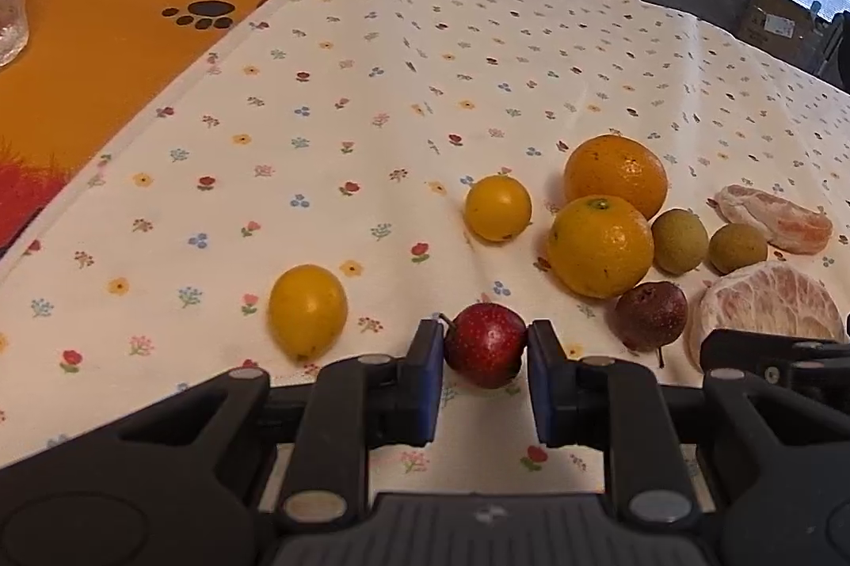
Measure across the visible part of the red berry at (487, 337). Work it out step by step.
Real span ≈ 2.2 cm
Edge pixels: (472, 384), (499, 304)
Apparent span = √((499 - 472)² + (384 - 304)²) = 84 px
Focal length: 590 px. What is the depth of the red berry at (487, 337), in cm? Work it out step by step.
Distance from the camera = focal length · real span / apparent span = 590 · 2.2 / 84 = 15.5 cm
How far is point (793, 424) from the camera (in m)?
0.079
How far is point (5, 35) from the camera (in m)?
0.220
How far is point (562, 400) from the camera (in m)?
0.102
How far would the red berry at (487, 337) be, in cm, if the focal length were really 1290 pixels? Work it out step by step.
Distance from the camera = focal length · real span / apparent span = 1290 · 2.2 / 84 = 33.8 cm
